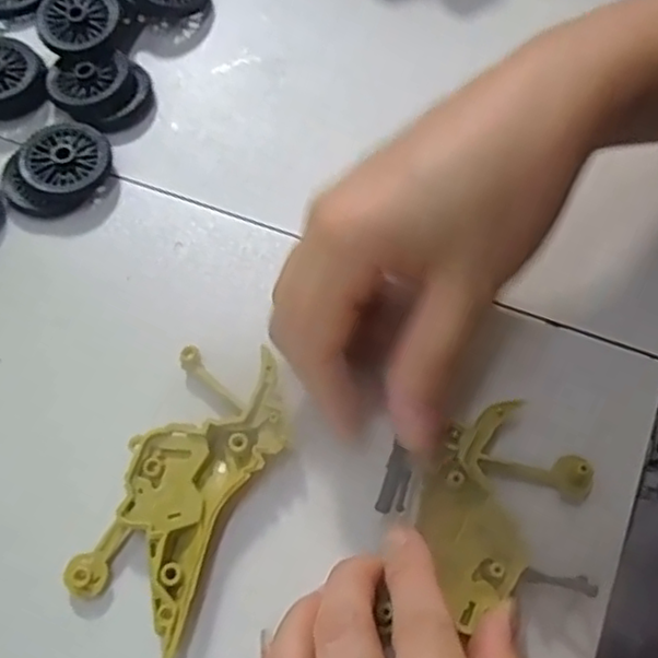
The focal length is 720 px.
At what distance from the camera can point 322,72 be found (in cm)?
32.7

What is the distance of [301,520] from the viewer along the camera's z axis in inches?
9.62

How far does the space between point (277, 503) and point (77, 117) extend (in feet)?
0.62

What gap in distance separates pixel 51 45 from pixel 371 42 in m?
0.14

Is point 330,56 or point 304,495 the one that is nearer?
point 304,495

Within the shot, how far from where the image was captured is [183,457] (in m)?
0.24

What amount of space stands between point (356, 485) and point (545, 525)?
0.209 feet

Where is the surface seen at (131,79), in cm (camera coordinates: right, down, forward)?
(-8.8, -11.1, 32.3)

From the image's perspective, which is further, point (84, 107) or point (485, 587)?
point (84, 107)

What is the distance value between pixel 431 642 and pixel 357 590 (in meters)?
0.02

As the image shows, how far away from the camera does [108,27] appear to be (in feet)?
1.06

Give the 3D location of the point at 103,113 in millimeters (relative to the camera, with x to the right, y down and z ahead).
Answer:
(-98, -93, 313)

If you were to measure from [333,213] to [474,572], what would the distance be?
120 millimetres

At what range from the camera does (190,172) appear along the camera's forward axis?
0.31m

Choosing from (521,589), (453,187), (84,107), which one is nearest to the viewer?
(453,187)

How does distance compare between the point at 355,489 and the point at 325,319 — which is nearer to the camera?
the point at 325,319

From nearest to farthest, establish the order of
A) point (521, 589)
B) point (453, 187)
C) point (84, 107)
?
1. point (453, 187)
2. point (521, 589)
3. point (84, 107)

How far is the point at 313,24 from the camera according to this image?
0.34 m

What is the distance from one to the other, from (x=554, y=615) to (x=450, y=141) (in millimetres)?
150

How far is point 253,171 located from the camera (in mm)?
304

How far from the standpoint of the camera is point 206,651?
227 mm

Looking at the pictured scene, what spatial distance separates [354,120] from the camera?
31.5cm

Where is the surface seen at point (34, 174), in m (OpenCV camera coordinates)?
(-0.121, -0.063, 0.295)
